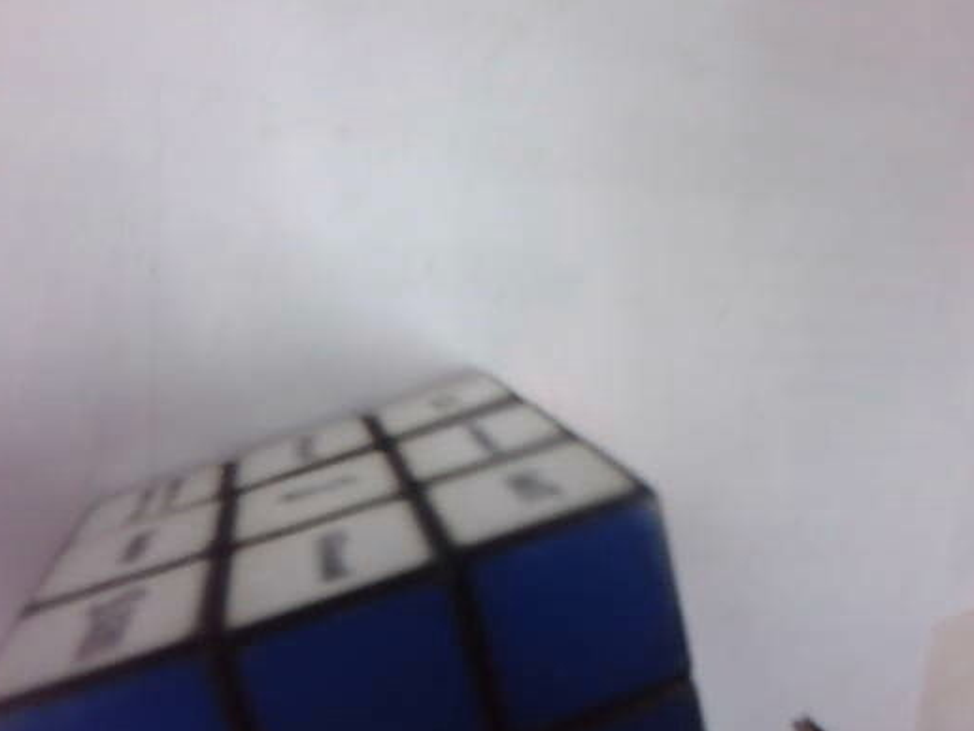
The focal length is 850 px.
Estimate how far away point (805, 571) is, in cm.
14.8
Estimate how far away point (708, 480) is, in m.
0.139
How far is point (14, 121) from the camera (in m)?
0.101
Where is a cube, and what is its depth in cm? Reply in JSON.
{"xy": [391, 624], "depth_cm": 6.9}
